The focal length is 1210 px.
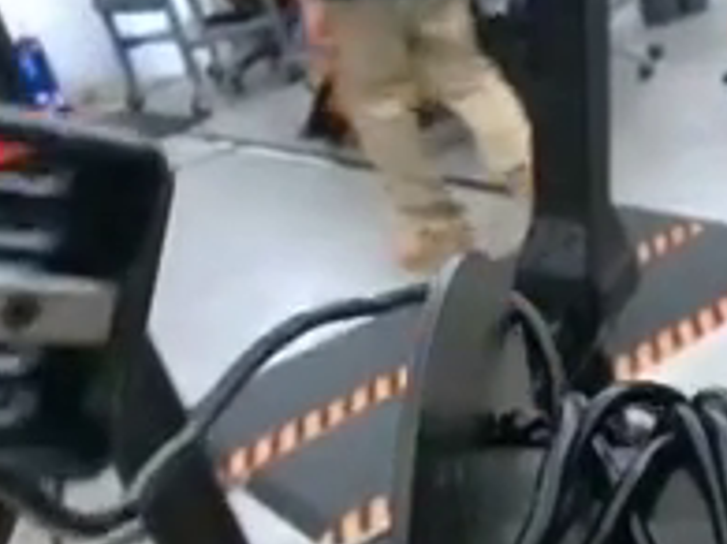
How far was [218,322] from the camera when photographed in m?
3.569

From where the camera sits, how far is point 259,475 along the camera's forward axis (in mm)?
2650

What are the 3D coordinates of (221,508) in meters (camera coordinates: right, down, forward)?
(-0.069, 0.121, 0.641)

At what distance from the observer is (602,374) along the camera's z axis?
749 mm

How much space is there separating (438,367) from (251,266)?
3823mm

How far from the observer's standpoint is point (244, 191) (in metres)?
4.821

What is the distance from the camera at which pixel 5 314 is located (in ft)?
0.654

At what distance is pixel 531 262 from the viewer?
723mm

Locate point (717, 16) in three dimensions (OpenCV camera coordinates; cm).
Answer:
(146.3, -107.4, 501.0)

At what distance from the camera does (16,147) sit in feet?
0.651

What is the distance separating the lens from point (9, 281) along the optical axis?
197 mm

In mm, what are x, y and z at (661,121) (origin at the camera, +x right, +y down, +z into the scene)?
(1033, -534, 4208)

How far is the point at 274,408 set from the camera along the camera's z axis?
293.5 centimetres

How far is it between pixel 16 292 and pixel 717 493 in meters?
0.117
